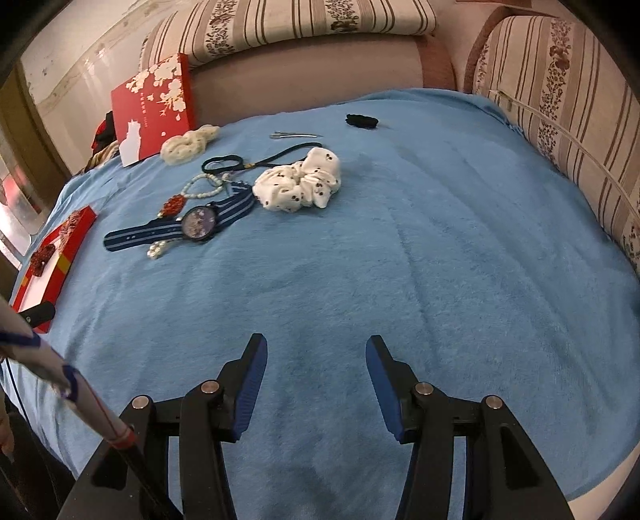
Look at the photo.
Question: Along the viewing direction, how far away is the metal hair clip at (x=295, y=135)? Measure in inches.
Answer: 13.3

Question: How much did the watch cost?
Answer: Can't tell from the photo.

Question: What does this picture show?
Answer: A two-jawed gripper faces a blue cloth with a striped watch, scrunchies, a beaded bracelet and other small items on it, with red boxes nearby and cushions behind.

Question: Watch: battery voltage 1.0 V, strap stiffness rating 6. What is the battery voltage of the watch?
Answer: The watch's battery voltage is 1.0 V.

Question: delta depth point (x=155, y=276) vs point (x=459, y=409)? Measure in inches.
Answer: 5.9

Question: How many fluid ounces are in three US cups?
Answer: Three US cups are 24 US fluid ounces.

Question: Of the blue striped watch at (x=197, y=222) and the small black clip at (x=362, y=121), which lies nearer to the camera?
Answer: blue striped watch

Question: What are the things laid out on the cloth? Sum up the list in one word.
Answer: Accessories

